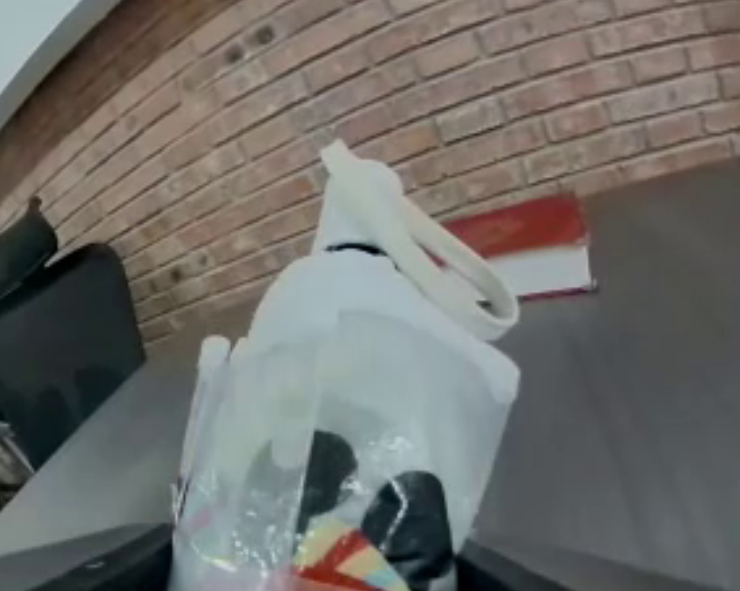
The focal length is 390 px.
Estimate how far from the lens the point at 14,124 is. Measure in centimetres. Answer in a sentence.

Seen from the camera, the point at 14,124 lies at a depth of 80.1 cm.

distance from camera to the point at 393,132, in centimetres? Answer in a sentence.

Along the camera's viewing axis, the point at 393,132 is 72.5 cm out.

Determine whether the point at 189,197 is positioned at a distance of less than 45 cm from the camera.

No

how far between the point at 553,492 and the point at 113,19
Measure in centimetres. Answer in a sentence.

The 3D distance between the point at 553,492 and the point at 113,19 comes to 108.6 cm.

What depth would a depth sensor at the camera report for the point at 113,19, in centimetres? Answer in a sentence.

The depth of the point at 113,19 is 67.4 cm.

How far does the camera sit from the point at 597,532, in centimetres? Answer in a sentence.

The distance between the camera and the point at 597,532 comes out to 16.6 cm.

